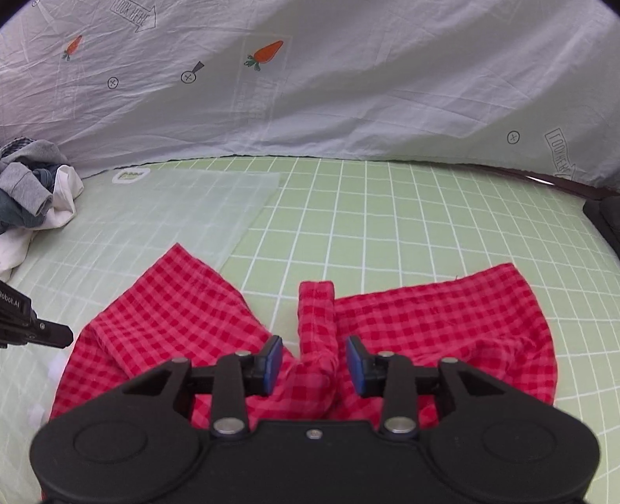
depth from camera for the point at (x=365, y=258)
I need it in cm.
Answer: 30.3
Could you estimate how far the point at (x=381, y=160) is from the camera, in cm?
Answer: 46.8
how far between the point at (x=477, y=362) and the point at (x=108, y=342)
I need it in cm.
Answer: 29.3
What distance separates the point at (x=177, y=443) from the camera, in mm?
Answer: 44
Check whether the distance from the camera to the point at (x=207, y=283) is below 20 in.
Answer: Yes
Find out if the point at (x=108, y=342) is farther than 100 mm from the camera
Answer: Yes
